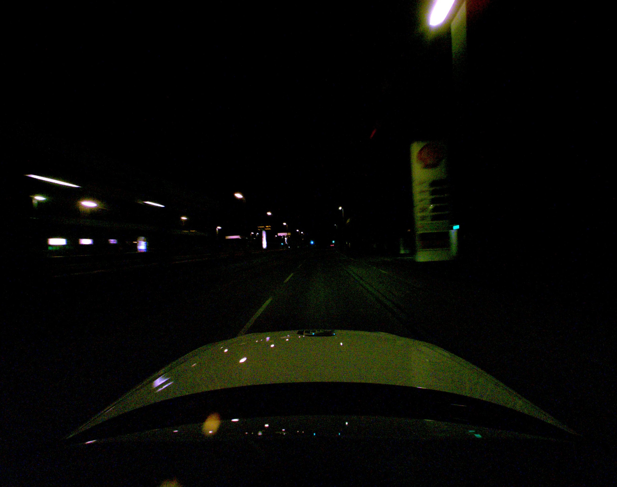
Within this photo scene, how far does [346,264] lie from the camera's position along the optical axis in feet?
50.8

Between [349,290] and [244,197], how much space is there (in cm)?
1161

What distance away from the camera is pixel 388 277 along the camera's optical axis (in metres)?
8.81

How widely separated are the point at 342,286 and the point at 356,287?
0.54 m

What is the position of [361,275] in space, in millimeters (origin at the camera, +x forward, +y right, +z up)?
(9823, 2090, -1402)

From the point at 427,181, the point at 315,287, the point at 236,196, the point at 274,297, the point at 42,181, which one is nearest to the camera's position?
the point at 42,181

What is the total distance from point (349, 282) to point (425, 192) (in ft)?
19.9

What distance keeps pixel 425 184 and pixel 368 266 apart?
5.08 metres

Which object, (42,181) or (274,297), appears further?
(274,297)

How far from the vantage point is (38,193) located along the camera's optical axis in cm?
423

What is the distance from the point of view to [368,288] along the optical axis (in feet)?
23.6

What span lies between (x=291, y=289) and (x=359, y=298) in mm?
2558

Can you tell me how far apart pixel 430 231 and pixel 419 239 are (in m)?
0.65

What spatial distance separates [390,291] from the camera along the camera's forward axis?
641 cm

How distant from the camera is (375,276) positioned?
9087 millimetres

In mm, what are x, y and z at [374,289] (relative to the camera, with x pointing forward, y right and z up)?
(6834, 1818, -1390)

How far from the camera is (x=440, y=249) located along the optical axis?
1117 centimetres

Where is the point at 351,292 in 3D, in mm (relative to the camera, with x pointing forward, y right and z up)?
(7221, 1226, -1546)

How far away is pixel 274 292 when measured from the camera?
24.7ft

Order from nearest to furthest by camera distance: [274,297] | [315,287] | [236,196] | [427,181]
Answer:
[274,297] → [315,287] → [427,181] → [236,196]

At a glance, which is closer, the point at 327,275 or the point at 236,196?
the point at 327,275

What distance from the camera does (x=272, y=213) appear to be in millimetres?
26873
